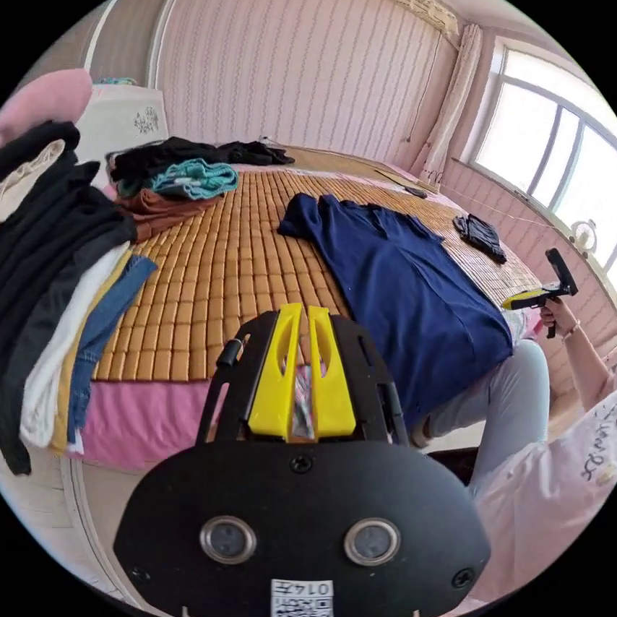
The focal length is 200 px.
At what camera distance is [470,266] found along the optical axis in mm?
617

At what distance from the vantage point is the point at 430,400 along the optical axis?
299 mm

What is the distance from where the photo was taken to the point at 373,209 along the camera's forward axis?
71.3cm

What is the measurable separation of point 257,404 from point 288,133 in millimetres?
2381

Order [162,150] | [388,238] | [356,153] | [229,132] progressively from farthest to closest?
[356,153]
[229,132]
[388,238]
[162,150]

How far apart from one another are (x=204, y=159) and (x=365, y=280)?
0.537m

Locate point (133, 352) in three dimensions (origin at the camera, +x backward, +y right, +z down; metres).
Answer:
(-0.235, -0.266, 0.068)

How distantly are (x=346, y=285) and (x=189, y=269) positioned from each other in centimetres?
31.3

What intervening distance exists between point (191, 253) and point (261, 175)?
2.149 feet

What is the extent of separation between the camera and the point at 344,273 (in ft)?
1.370

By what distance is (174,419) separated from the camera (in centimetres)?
20.6

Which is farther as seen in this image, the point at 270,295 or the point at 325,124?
the point at 325,124

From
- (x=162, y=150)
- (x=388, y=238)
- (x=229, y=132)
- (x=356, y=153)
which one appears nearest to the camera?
(x=162, y=150)

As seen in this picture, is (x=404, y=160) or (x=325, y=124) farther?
(x=404, y=160)

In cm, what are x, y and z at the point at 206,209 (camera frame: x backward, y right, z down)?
(-52.1, -30.5, -29.7)

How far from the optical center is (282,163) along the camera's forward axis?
1.028 m

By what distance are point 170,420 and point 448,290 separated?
65.1 cm

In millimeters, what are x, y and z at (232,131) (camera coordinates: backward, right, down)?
(-1425, -741, -1705)

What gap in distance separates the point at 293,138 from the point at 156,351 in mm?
2303

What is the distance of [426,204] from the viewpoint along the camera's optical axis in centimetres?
106.7

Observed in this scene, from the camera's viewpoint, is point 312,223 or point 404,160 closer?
point 312,223

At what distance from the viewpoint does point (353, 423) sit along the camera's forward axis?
0.205 ft

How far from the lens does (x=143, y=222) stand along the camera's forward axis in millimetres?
354
